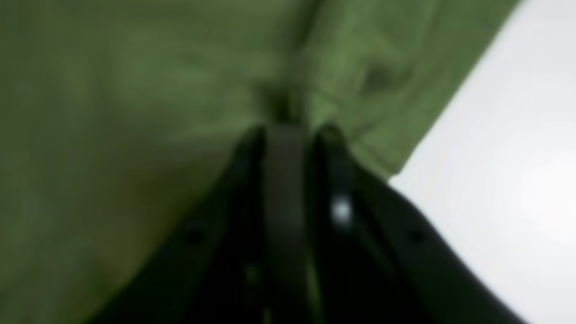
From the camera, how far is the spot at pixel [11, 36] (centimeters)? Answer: Roughly 16.8 centimeters.
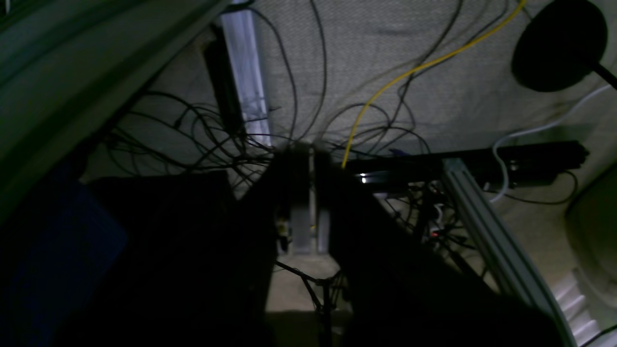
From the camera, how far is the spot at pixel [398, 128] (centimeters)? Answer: Roughly 73.0 centimeters.
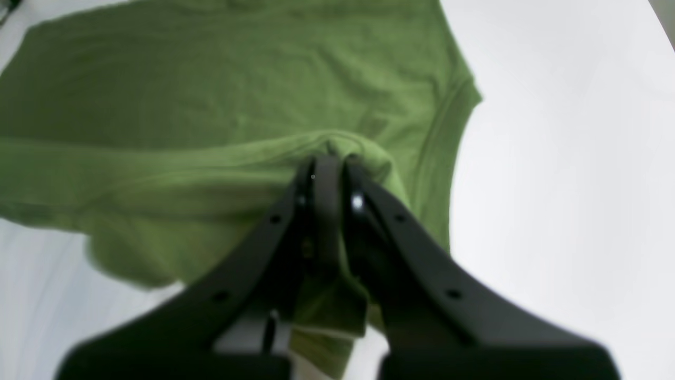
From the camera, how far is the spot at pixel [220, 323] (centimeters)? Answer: Roughly 5.2 centimeters.
